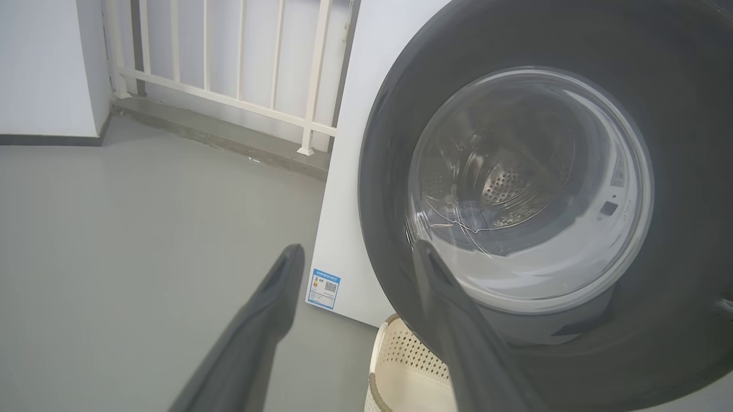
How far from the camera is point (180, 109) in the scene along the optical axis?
1494 millimetres

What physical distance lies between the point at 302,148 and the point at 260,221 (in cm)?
57.0

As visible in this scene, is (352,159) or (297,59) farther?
(297,59)

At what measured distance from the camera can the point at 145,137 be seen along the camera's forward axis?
4.092ft

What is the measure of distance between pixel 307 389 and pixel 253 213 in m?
0.636

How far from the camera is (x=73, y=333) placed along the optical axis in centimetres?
47.8

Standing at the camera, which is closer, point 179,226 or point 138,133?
point 179,226

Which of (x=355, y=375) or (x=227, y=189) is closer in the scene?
(x=355, y=375)

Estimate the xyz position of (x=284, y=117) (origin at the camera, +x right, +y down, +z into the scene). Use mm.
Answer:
(-404, -497, 1347)

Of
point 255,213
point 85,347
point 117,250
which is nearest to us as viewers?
point 85,347

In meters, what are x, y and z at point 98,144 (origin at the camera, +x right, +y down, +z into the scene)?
(-1.091, -0.306, 1.078)

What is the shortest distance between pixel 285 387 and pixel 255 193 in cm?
76.7

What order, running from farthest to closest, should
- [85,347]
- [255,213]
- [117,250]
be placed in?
[255,213] > [117,250] > [85,347]

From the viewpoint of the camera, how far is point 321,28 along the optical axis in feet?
3.720

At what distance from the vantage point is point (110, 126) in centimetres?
124.2

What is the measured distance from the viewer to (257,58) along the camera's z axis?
4.117ft

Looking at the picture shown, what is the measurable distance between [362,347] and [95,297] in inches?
22.77

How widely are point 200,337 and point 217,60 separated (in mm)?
1305

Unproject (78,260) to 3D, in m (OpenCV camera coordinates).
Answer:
(-0.669, 0.094, 0.612)

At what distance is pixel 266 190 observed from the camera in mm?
1133

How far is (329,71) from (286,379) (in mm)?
1193

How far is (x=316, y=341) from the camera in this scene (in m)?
0.625

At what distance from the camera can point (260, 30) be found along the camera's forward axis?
119.9 centimetres
